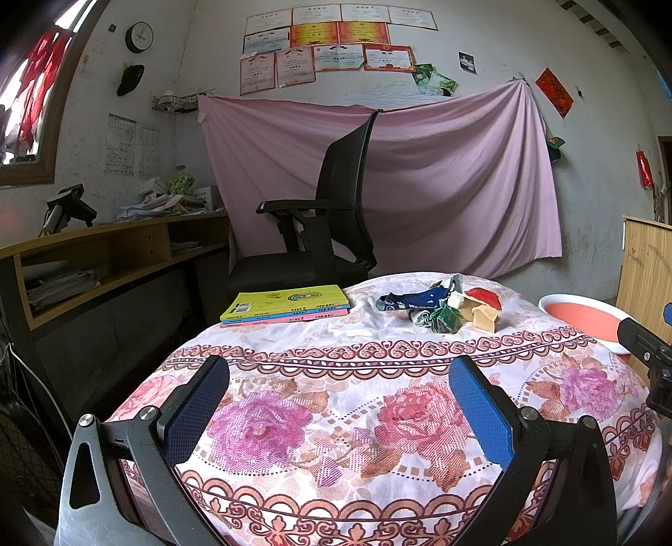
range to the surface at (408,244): 117.8 centimetres
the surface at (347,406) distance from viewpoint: 19.4 centimetres
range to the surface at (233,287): 63.3 centimetres
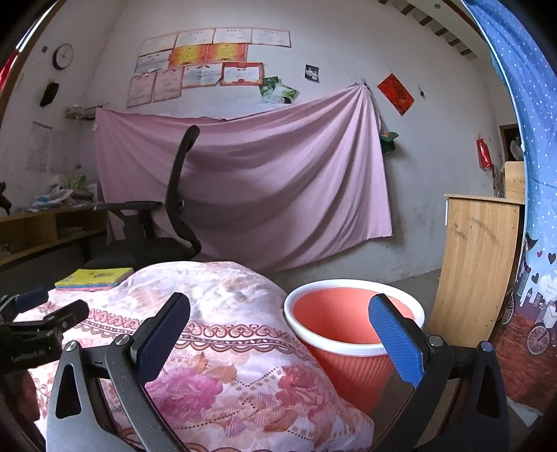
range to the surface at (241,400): 13.8 centimetres
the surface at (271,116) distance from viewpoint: 114.3 centimetres
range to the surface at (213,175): 113.5 centimetres
